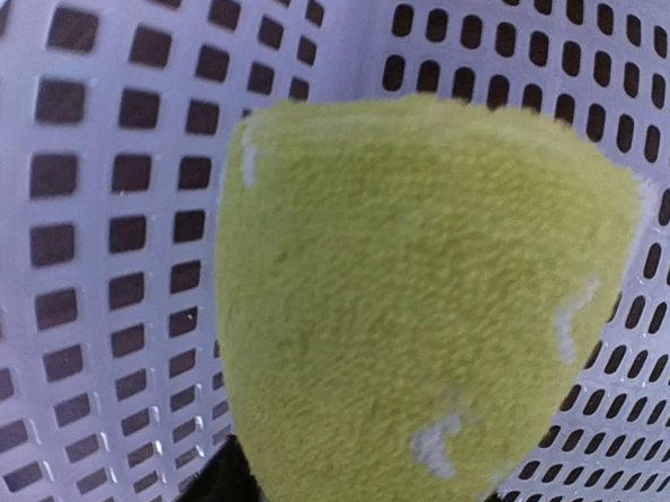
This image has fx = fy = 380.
In the comparison between the surface at [642, 343] and the surface at [134, 356], the closer to the camera is the surface at [134, 356].
The surface at [170, 394] sits 7.6 centimetres from the camera.
The surface at [205, 458] sits 9.1 centimetres from the camera.
The direct distance between the surface at [148, 410] and the surface at [642, 343] works out to 13.7 centimetres.
The z-distance from the camera to the surface at [244, 100] is 7.0 centimetres.
Comparing the surface at [148, 410] with the surface at [484, 195], the nearer to the camera is the surface at [484, 195].
